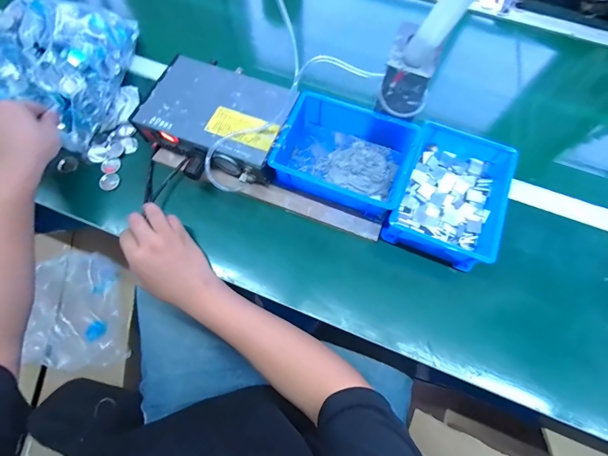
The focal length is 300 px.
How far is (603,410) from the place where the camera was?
40.8 cm

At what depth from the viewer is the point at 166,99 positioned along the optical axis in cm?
49.1

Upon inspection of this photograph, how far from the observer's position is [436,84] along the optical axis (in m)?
0.936

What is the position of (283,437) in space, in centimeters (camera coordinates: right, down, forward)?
(-2.3, 23.5, 33.8)

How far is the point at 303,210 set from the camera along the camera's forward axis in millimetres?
483

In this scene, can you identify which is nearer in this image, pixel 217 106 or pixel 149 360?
pixel 217 106

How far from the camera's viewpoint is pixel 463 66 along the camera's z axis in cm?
87.0

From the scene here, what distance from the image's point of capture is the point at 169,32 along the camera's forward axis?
2.048 metres

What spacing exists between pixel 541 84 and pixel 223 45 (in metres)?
1.922

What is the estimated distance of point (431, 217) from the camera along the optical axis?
473 mm

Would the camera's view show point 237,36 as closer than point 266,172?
No

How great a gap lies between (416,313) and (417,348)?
49mm

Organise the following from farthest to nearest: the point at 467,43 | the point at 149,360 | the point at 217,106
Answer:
the point at 467,43 → the point at 149,360 → the point at 217,106

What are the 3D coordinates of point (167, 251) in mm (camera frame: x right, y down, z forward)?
(-192, 32, 424)

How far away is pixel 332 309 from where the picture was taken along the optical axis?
45.6 cm

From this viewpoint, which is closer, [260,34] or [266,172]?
[266,172]

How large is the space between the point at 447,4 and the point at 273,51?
193.4 centimetres

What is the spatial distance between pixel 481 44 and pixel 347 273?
0.772 m

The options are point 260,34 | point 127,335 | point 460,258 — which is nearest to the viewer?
point 460,258

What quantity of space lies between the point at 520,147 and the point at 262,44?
5.484ft

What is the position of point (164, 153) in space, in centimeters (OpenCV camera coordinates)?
(-24.0, -12.9, 52.1)

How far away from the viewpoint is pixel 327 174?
1.637 feet

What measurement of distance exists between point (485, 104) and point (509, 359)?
0.797 m
